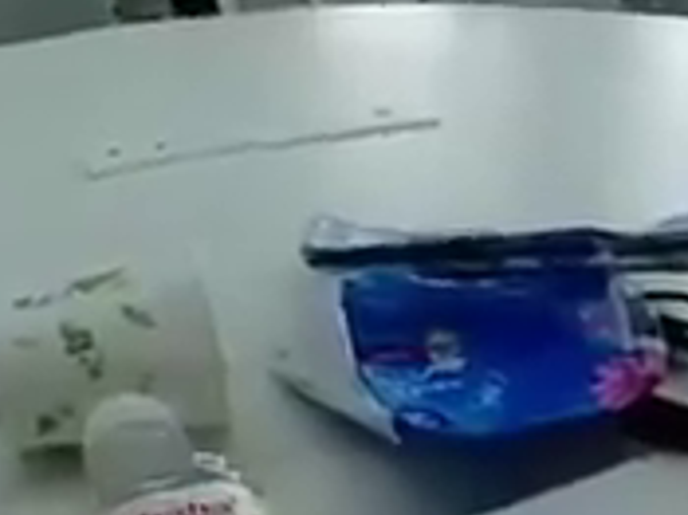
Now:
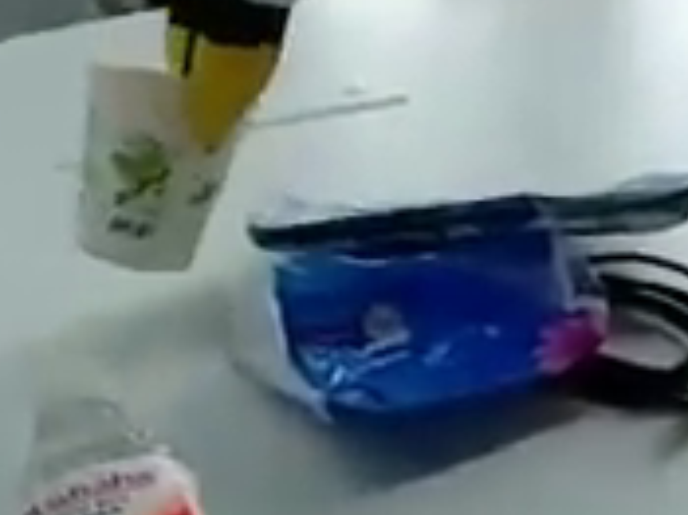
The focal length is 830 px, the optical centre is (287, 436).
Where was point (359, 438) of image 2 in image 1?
[421, 469]
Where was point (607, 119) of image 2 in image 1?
[630, 154]
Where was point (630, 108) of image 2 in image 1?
[653, 143]
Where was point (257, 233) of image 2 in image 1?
[310, 253]
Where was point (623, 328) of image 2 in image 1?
[675, 369]
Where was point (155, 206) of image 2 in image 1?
moved
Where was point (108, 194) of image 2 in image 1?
moved
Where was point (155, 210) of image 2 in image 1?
moved
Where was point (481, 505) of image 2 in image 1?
out of view
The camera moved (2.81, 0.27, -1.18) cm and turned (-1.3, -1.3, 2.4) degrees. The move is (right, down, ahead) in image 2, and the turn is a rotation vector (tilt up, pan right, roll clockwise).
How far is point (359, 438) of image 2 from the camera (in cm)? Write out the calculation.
In image 1: (421, 469)
Lens distortion: small
Without the rotation = (421, 469) rotated by (1.3, 1.3, -2.4) degrees = (441, 444)
Shift in x = 441 − 359 = 82 px
Pixels from centre = 441 − 287 = 154 px
Depth = (focal length × move right − pixels from centre × move ahead) / shift = (830 × 2.81 − 154 × (-1.18)) / 82 = (2332.3 − (-181.72)) / 82 = 2514.02 / 82 = 30.7 cm
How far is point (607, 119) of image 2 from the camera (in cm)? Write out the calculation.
In image 1: (630, 154)
Lens distortion: too large to triangulate
Depth ≈ 60.8 cm
